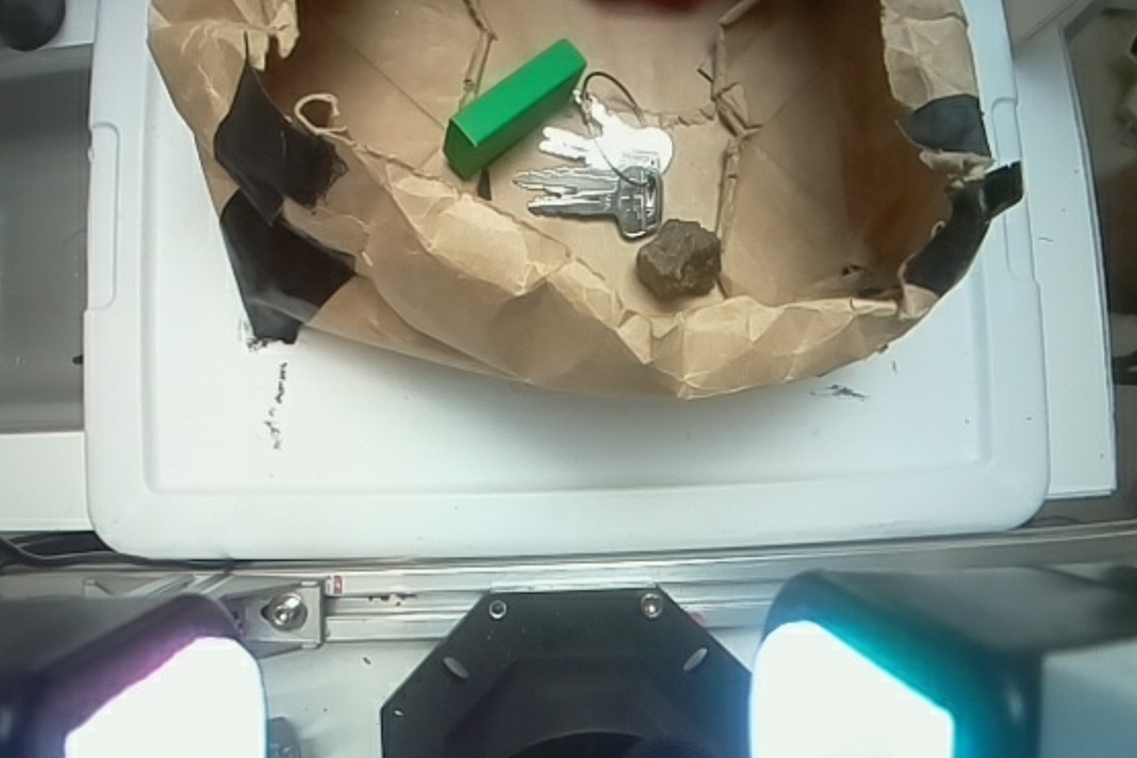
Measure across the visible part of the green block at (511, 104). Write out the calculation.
Actual span ≈ 2.3 cm
Edges: (497, 85), (530, 129)
Span in pixels = √((530 - 497)² + (129 - 85)²) = 55 px
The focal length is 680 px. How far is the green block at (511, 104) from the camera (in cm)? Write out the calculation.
Depth = focal length × actual span / span in pixels = 680 × 2.3 / 55 = 28.4 cm
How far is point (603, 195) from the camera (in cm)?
29.6
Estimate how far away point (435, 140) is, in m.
0.302
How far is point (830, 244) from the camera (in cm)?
28.4
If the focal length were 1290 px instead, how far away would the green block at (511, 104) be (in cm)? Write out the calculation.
Depth = focal length × actual span / span in pixels = 1290 × 2.3 / 55 = 53.9 cm
